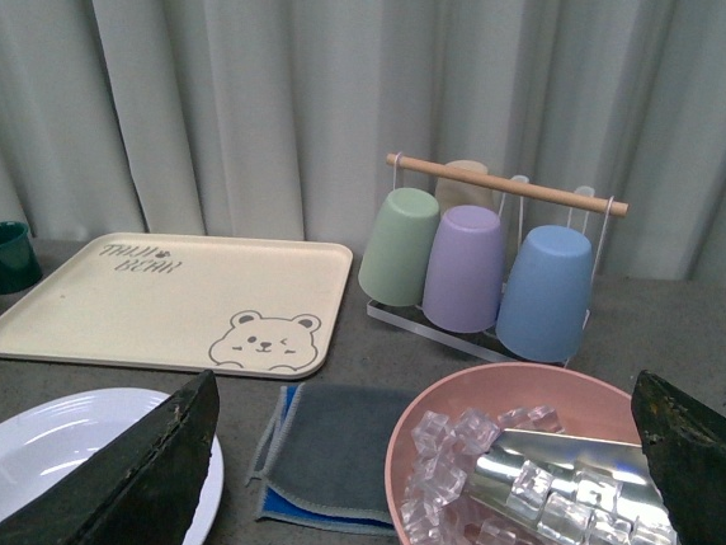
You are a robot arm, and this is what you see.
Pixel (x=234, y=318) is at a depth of 0.596 m.
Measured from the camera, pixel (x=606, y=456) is 0.307 m away.
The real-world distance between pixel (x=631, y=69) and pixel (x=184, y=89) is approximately 0.536 m.
